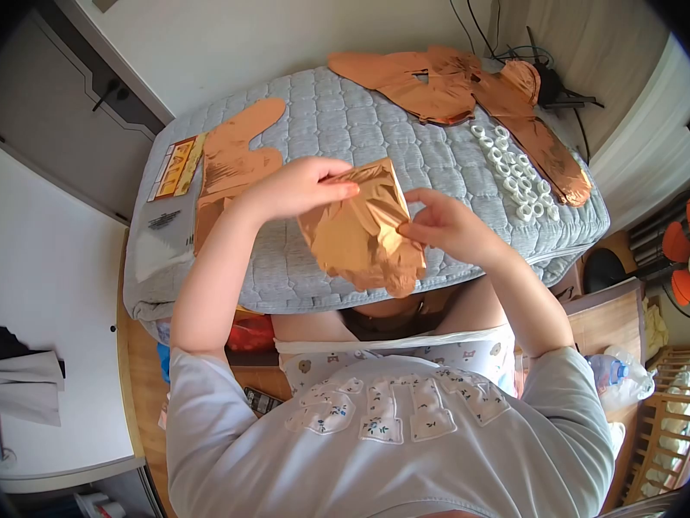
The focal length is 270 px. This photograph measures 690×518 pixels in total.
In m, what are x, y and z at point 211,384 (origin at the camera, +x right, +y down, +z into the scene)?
(-0.155, 0.144, 0.253)

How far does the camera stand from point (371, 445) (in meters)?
0.211

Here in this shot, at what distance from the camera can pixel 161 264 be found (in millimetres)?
464

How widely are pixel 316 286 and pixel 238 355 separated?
47.8cm

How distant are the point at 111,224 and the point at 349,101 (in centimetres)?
207.4

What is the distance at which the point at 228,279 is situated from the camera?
296mm

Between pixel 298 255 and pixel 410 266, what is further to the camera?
pixel 298 255

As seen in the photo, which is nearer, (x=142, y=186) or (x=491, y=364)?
(x=491, y=364)

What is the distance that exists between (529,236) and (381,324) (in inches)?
30.08

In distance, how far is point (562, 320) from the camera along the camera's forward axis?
284 mm

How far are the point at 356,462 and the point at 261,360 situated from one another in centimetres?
59.7

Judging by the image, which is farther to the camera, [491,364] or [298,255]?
[491,364]

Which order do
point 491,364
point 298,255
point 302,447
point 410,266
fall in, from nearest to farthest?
point 302,447 → point 410,266 → point 298,255 → point 491,364

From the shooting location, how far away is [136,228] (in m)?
0.515

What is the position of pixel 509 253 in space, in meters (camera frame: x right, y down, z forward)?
(0.197, -0.008, 0.272)

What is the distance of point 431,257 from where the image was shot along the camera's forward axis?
1.347 feet

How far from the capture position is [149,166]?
577mm

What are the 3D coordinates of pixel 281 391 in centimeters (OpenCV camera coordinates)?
(-18.5, 38.4, 68.7)

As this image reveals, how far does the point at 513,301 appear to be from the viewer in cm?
29.2

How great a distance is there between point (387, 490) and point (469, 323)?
1.500ft

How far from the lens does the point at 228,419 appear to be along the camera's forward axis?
22.8 cm

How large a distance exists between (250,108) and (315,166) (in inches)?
17.51

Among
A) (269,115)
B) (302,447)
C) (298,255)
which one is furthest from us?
(269,115)
